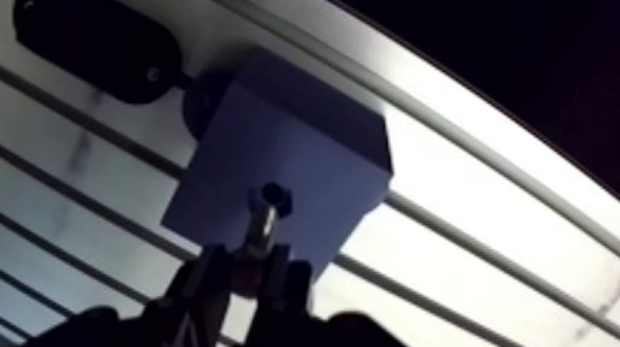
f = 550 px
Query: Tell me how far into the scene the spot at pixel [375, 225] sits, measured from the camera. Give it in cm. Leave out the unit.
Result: 30.7
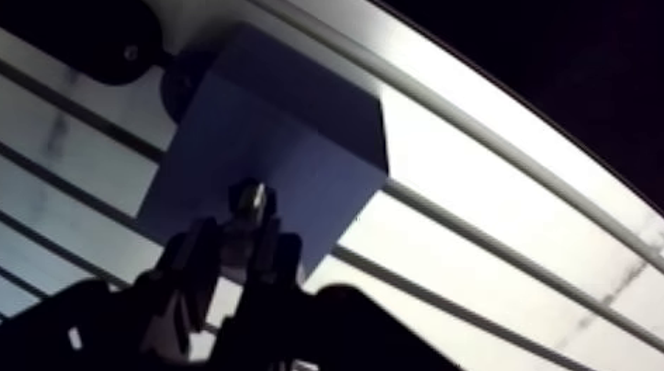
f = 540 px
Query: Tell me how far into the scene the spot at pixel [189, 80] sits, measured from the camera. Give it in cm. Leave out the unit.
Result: 23.9
